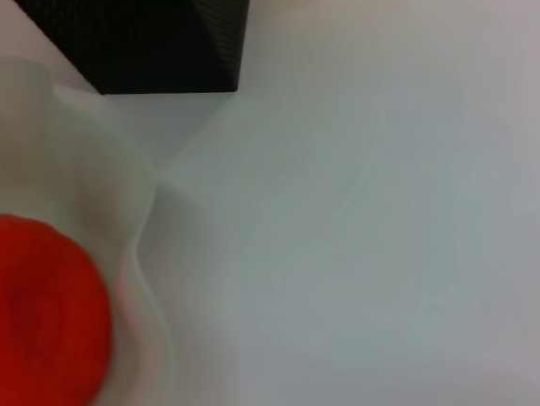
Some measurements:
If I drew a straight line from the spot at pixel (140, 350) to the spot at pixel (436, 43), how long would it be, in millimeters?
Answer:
182 millimeters
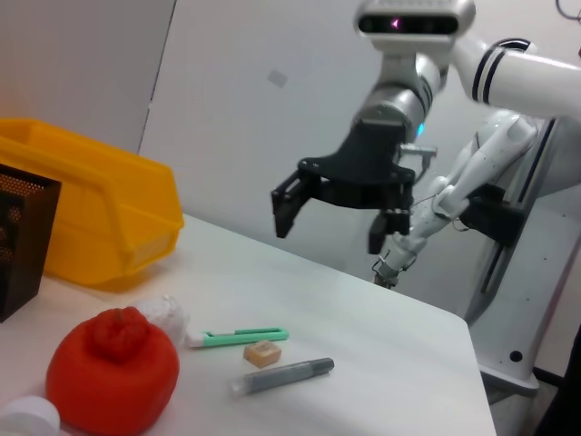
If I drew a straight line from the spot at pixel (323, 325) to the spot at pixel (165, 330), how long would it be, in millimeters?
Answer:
242 millimeters
